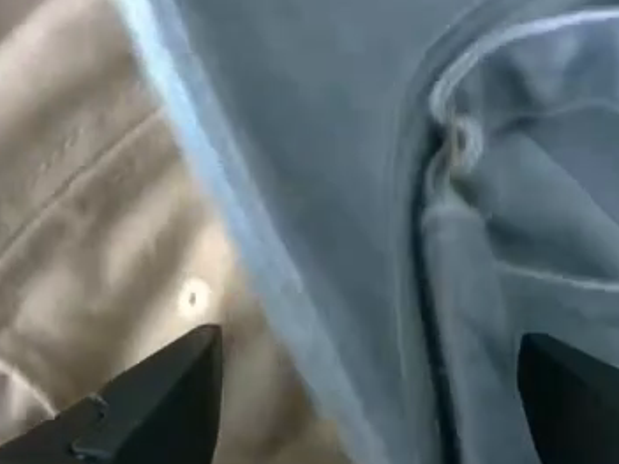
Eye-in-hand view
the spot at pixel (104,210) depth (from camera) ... 4.8 inches
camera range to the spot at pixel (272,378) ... 5.1 inches
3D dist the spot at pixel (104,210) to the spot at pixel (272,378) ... 2.0 inches
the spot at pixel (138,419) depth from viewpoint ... 2.7 inches
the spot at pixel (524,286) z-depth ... 4.5 inches
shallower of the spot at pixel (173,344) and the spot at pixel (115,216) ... The spot at pixel (173,344)
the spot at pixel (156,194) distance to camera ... 4.9 inches
